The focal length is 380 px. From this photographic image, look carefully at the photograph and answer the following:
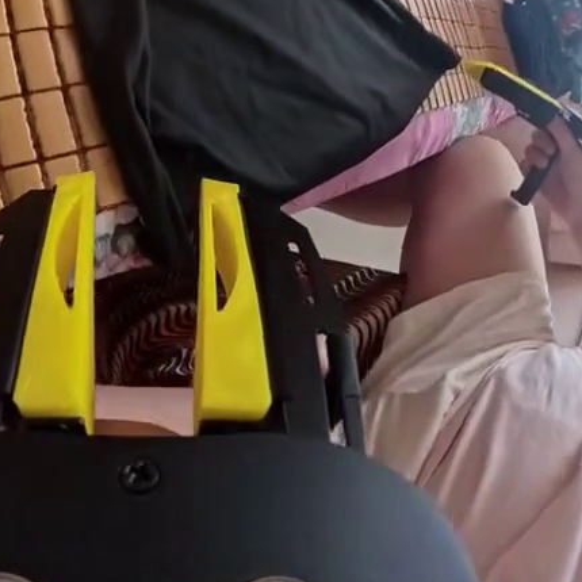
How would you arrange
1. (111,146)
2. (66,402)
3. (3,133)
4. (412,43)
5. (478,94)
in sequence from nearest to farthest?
(66,402) < (3,133) < (111,146) < (412,43) < (478,94)

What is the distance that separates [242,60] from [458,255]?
347 mm

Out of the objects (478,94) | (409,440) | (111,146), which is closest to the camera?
(111,146)

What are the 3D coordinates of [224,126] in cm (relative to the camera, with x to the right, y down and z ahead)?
(-4.6, -12.0, 26.2)

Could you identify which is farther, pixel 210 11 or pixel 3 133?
pixel 210 11

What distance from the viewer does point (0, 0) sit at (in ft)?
0.448

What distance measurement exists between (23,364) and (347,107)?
359 millimetres

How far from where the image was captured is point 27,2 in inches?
5.84

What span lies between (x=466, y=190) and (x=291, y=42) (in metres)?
0.333

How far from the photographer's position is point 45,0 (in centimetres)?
15.7

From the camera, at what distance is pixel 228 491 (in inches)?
2.18

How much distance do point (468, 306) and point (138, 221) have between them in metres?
0.344

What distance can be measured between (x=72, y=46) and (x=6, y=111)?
6.3cm

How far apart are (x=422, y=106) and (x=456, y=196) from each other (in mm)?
132

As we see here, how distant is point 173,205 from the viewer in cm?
24.6

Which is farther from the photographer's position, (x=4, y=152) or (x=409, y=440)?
(x=409, y=440)

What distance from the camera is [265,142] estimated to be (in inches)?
11.46

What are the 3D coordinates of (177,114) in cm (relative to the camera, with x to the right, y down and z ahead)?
(-7.4, -12.0, 23.5)

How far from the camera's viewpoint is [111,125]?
0.206 metres

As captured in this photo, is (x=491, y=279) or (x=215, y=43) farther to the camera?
(x=491, y=279)

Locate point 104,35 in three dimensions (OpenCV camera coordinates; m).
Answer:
(-0.112, -0.161, 0.185)

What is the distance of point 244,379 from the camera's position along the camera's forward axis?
7.5 centimetres

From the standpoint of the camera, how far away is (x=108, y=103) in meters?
0.201
